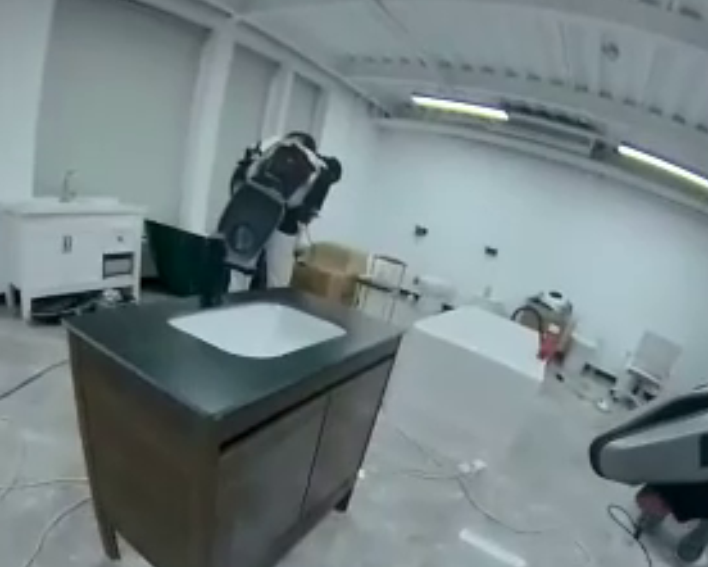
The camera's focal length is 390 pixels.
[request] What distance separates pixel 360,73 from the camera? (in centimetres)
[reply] 469.8 cm from the camera.
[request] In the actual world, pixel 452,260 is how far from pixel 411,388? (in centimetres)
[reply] Approximately 390.4 cm.
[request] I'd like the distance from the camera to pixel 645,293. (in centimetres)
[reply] It's roughly 446.5 cm from the lens.
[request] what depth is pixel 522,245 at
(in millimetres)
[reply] It's 5230 mm away.
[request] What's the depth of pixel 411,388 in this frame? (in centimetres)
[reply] Pixel 411,388 sits about 207.6 cm away.
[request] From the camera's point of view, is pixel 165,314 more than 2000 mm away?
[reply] no
